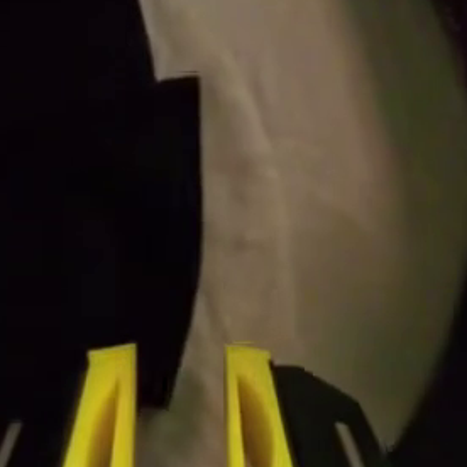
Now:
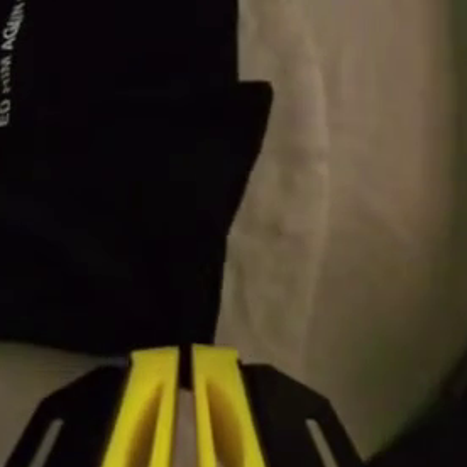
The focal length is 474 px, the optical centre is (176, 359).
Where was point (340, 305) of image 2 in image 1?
[322, 303]
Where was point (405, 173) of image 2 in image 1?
[350, 163]
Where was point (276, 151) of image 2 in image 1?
[220, 165]
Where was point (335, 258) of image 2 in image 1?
[304, 257]
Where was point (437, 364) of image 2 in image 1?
[430, 337]
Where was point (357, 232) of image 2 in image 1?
[319, 228]
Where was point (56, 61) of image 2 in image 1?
out of view
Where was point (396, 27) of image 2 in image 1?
[306, 32]
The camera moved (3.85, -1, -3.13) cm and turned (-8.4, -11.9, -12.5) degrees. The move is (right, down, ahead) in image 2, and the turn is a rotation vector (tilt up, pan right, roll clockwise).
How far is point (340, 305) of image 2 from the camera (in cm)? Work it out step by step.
In image 1: (322, 303)
Lens distortion: too large to triangulate
Depth: about 22.8 cm
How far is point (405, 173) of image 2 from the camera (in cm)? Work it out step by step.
In image 1: (350, 163)
Lens distortion: too large to triangulate
Depth: about 21.4 cm
